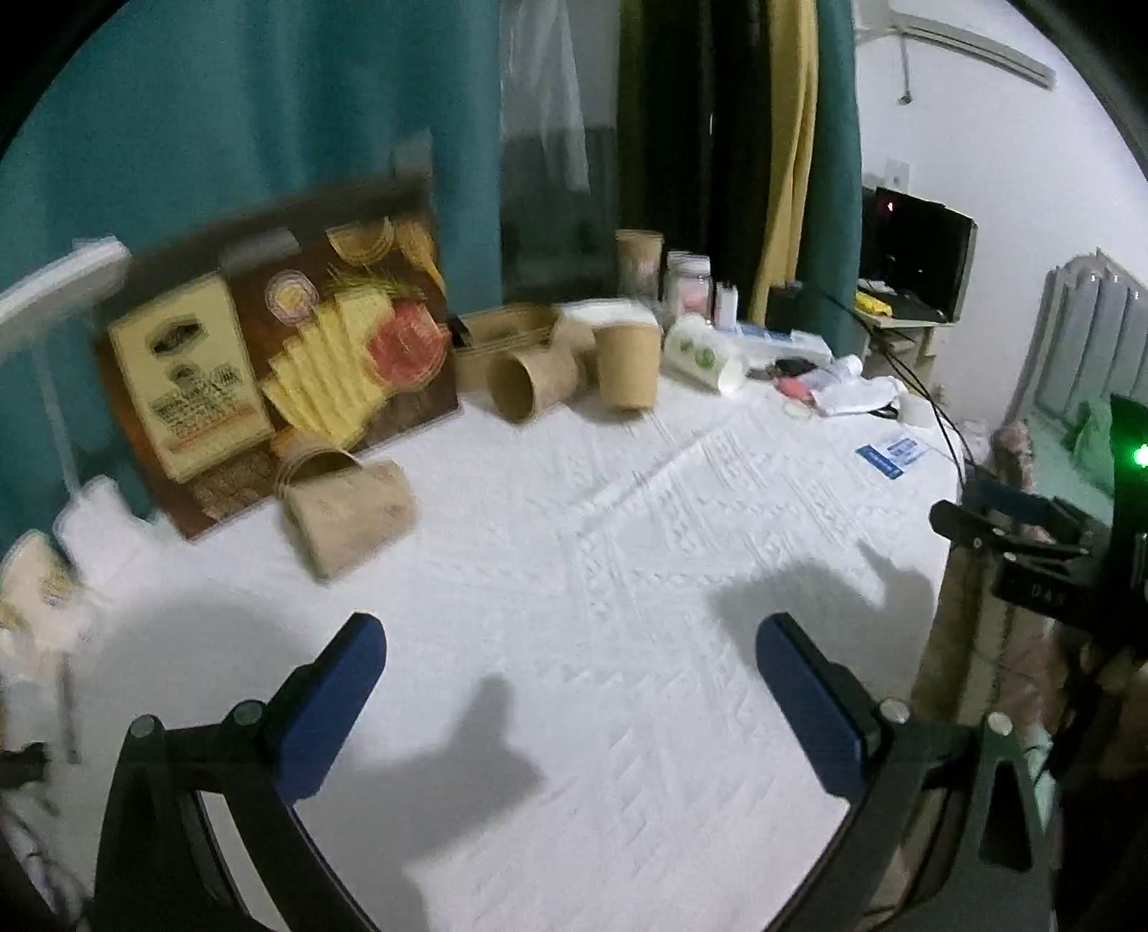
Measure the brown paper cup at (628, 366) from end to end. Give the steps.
Actual size: about 8.4 cm
Endpoints: (628, 323), (628, 409)
Size in the image = 409 - 323 = 86 px
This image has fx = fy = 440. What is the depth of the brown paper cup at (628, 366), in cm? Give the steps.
Depth = focal length * actual size / size in the image = 440 * 8.4 / 86 = 43.0 cm
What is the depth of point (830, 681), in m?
0.073
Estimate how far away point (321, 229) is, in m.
0.273
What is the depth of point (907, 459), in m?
0.384
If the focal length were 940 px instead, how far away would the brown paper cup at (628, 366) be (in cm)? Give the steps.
Depth = focal length * actual size / size in the image = 940 * 8.4 / 86 = 91.8 cm
